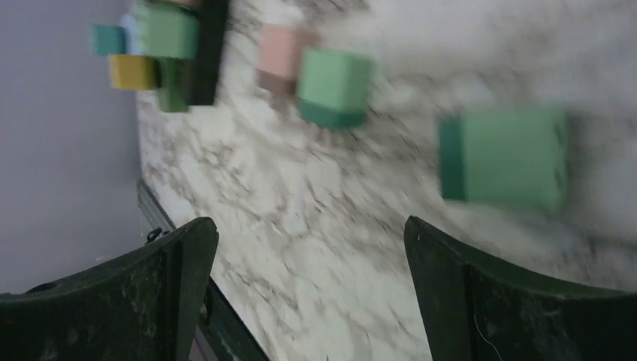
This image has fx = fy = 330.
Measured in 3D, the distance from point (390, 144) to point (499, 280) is 6 inches.
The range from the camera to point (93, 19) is 23 inches.
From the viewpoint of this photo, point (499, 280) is 3 inches away.
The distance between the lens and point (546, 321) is 2 inches.
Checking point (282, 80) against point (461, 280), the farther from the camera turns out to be point (282, 80).
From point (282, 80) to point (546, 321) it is 9 inches.
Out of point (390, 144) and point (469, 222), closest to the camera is point (469, 222).
